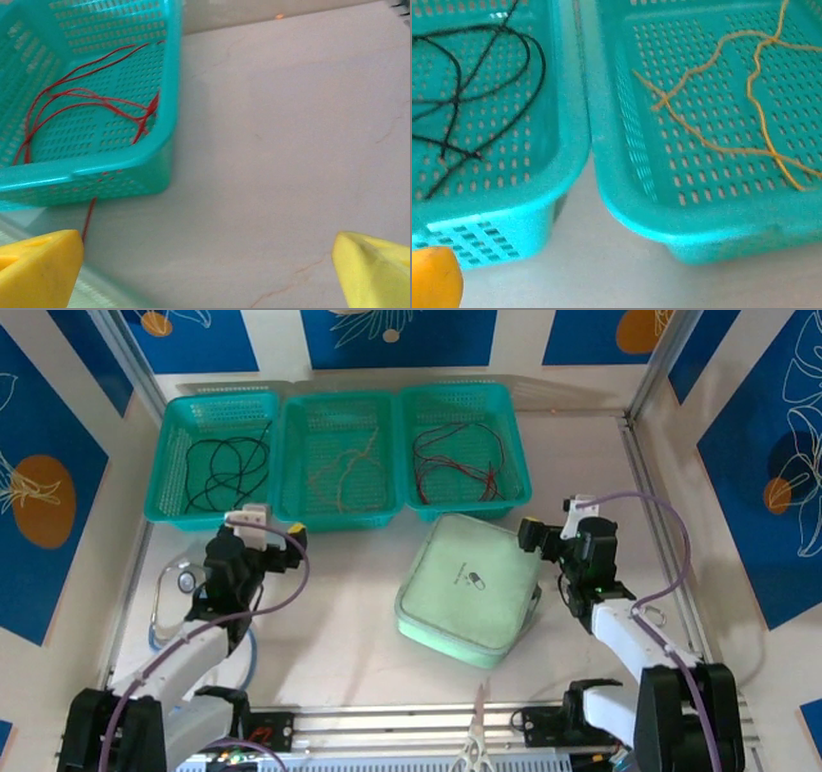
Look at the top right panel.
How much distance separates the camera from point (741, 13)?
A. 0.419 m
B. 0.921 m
A. 0.419 m
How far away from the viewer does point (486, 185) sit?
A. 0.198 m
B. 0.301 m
B. 0.301 m
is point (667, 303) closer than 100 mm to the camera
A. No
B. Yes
A. No
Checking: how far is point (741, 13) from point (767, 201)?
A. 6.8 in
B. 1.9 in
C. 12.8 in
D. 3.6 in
C. 12.8 in
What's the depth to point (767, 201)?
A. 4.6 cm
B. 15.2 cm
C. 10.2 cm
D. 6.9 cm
B. 15.2 cm
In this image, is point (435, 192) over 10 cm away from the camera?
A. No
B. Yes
B. Yes
